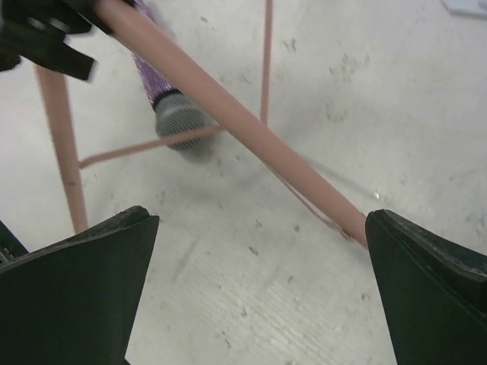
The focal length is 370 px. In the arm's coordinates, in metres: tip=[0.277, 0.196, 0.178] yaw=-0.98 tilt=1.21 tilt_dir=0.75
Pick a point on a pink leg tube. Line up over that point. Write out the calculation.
Pink leg tube: at (139, 34)
Where the gripper would land: (346, 251)
Error right in the image ≈ -0.033 m
Error up in the image ≈ 0.066 m
Image right, in the arm's axes = (cos(yaw), sin(yaw)) = (cos(-0.98), sin(-0.98)) = (0.557, -0.830)
Image up, in the arm's axes = (-sin(yaw), cos(yaw)) = (0.830, 0.557)
Move = error right × image right + error up × image up = -0.033 × (0.557, -0.830) + 0.066 × (0.830, 0.557) = (0.036, 0.064) m
New position = tip + move = (0.277, 0.196) + (0.036, 0.064) = (0.313, 0.260) m
Length of the move = √(0.036² + 0.064²) = 0.073 m
Lined up already (within 0.02 m)? 0.073 ≥ 0.02, so no
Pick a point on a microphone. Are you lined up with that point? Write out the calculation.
Microphone: at (182, 117)
Where the gripper would land: (346, 251)
Error right in the image ≈ -0.138 m
Error up in the image ≈ 0.125 m
Image right, in the arm's axes = (cos(yaw), sin(yaw)) = (cos(-0.98), sin(-0.98)) = (0.557, -0.830)
Image up, in the arm's axes = (-sin(yaw), cos(yaw)) = (0.830, 0.557)
Move = error right × image right + error up × image up = -0.138 × (0.557, -0.830) + 0.125 × (0.830, 0.557) = (0.027, 0.184) m
New position = tip + move = (0.277, 0.196) + (0.027, 0.184) = (0.304, 0.380) m
Length of the move = √(0.027² + 0.184²) = 0.186 m
Lined up (within 0.02 m)? 0.186 ≥ 0.02, so no
